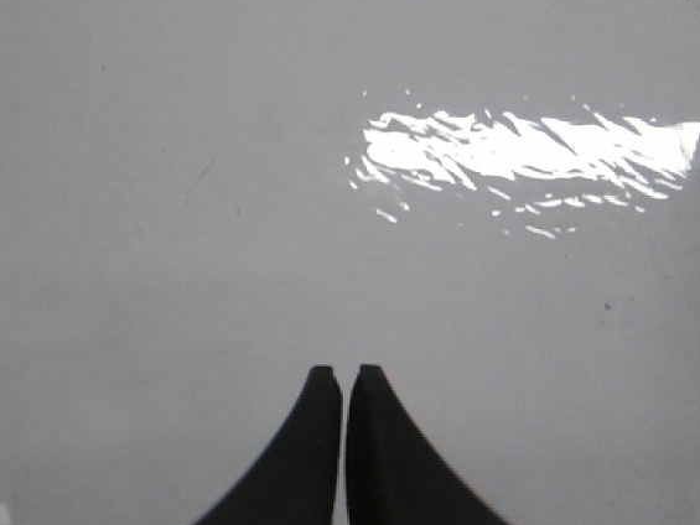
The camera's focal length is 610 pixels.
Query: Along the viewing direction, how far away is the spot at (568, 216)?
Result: It's 9.4 inches away.
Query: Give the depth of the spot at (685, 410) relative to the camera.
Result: The spot at (685, 410) sits about 8.8 inches away.
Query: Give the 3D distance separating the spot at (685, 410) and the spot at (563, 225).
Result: The distance is about 3.1 inches.
